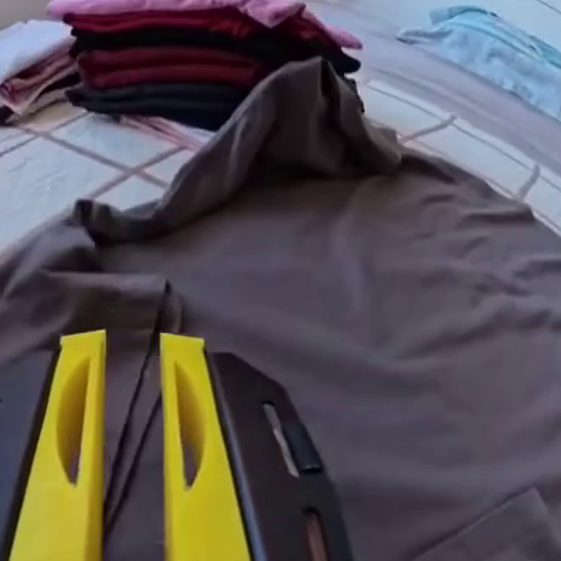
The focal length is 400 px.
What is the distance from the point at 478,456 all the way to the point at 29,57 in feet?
2.460

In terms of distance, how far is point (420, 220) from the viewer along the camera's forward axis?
46.1cm

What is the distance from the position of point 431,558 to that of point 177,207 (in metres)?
0.334

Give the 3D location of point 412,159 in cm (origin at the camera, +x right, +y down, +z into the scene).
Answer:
(18.5, -16.7, 55.0)

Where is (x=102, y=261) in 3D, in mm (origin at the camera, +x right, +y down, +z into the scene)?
(-145, -21, 312)

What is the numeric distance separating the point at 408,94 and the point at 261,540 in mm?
996

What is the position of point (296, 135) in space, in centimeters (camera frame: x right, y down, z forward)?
(2.4, -15.6, 43.5)

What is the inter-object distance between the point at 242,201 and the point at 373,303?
0.532 ft

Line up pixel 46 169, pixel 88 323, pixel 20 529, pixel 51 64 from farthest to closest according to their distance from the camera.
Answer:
1. pixel 51 64
2. pixel 46 169
3. pixel 88 323
4. pixel 20 529

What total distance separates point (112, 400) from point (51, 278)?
0.119m

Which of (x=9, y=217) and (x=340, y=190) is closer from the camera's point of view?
(x=9, y=217)

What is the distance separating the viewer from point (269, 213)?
40.1 centimetres

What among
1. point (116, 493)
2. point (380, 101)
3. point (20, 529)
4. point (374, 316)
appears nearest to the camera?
point (20, 529)

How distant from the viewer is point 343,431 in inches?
9.72

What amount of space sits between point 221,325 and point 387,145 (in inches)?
13.82

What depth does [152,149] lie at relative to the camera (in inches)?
19.11

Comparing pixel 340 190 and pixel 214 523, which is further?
pixel 340 190

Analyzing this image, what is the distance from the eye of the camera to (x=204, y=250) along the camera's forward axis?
0.344 m

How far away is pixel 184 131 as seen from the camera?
49.3cm

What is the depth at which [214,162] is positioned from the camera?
0.373m

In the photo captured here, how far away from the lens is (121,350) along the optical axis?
9.81 inches

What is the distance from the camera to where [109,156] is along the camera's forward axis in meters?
0.460

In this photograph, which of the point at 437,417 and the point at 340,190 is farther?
the point at 340,190
